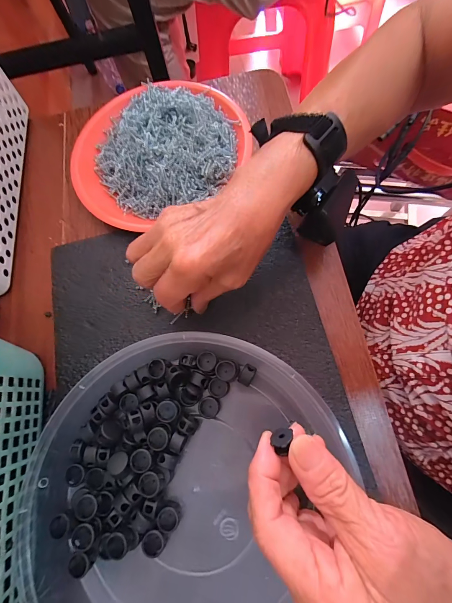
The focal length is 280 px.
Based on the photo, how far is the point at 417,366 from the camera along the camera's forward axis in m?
0.26

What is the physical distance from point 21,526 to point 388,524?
24.8cm

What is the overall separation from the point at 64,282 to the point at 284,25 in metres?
1.07

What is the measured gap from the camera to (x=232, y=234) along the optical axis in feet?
0.61

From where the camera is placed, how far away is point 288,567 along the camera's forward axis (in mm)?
121

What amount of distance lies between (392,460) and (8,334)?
0.38m

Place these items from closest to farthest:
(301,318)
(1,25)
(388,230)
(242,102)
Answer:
1. (301,318)
2. (242,102)
3. (388,230)
4. (1,25)

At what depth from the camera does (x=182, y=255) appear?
0.18 metres

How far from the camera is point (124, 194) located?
30.5 cm

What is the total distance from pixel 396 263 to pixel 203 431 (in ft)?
0.92

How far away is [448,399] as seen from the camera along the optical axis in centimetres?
23.7

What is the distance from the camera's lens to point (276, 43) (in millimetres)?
909

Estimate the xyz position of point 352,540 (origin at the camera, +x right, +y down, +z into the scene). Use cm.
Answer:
(5.7, 10.8, 12.5)

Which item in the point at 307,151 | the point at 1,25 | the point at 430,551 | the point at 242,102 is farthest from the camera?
the point at 1,25

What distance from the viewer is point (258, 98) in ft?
1.14

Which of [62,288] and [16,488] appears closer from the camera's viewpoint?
[16,488]

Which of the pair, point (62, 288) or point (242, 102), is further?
point (242, 102)

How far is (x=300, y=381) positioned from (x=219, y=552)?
144 millimetres

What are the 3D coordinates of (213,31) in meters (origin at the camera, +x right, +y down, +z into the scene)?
(-0.032, -0.705, 0.727)

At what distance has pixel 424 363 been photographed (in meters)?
0.25

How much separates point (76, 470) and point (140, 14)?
59.8 centimetres

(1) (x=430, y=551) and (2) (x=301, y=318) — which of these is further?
(2) (x=301, y=318)

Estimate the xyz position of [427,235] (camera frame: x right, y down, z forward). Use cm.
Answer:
(22.6, -7.4, 31.2)
